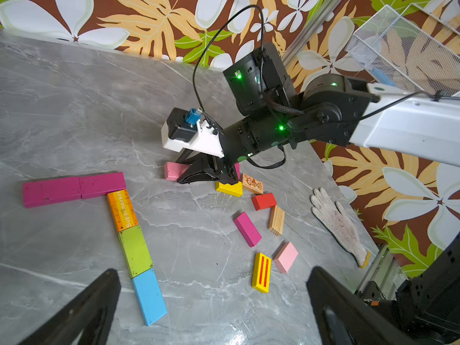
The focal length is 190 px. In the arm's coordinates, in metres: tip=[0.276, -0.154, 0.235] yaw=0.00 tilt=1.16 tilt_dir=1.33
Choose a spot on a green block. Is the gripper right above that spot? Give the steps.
Green block: at (135, 251)
Where the gripper would land: (130, 306)
Offset right in the picture ≈ -0.010 m (measured in the arm's xy plane; from this camera angle, the point appears right of the landing spot)
Offset up in the picture ≈ 0.060 m
Picture right, in the arm's axes = (cos(yaw), sin(yaw)) = (cos(0.00), sin(0.00)) = (1.000, 0.000)
Picture up, in the arm's axes = (-sin(yaw), cos(yaw)) = (0.000, 1.000)
Move = offset right × picture right + offset up × picture up = -0.010 × (1.000, 0.000) + 0.060 × (0.000, 1.000) = (-0.010, 0.060) m
Goal = tip + move = (0.276, -0.154) + (-0.010, 0.060) = (0.266, -0.094) m
Length of the move = √((-0.010)² + 0.060²) = 0.061 m
Lined up (within 0.02 m)? 0.061 ≥ 0.02, so no
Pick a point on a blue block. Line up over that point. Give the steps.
Blue block: at (148, 295)
Where the gripper would land: (130, 306)
Offset right in the picture ≈ 0.018 m
Offset up in the picture ≈ 0.010 m
Picture right, in the arm's axes = (cos(yaw), sin(yaw)) = (cos(0.00), sin(0.00)) = (1.000, 0.000)
Picture up, in the arm's axes = (-sin(yaw), cos(yaw)) = (0.000, 1.000)
Move = offset right × picture right + offset up × picture up = 0.018 × (1.000, 0.000) + 0.010 × (0.000, 1.000) = (0.018, 0.010) m
Goal = tip + move = (0.276, -0.154) + (0.018, 0.010) = (0.294, -0.144) m
Length of the move = √(0.018² + 0.010²) = 0.021 m
Lined up to begin with (within 0.02 m)? 0.021 ≥ 0.02, so no
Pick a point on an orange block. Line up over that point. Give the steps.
Orange block: at (122, 210)
Where the gripper would land: (130, 306)
Offset right in the picture ≈ -0.041 m
Offset up in the picture ≈ 0.111 m
Picture right, in the arm's axes = (cos(yaw), sin(yaw)) = (cos(0.00), sin(0.00)) = (1.000, 0.000)
Picture up, in the arm's axes = (-sin(yaw), cos(yaw)) = (0.000, 1.000)
Move = offset right × picture right + offset up × picture up = -0.041 × (1.000, 0.000) + 0.111 × (0.000, 1.000) = (-0.041, 0.111) m
Goal = tip + move = (0.276, -0.154) + (-0.041, 0.111) = (0.235, -0.043) m
Length of the move = √((-0.041)² + 0.111²) = 0.118 m
Lined up to begin with (within 0.02 m)? 0.118 ≥ 0.02, so no
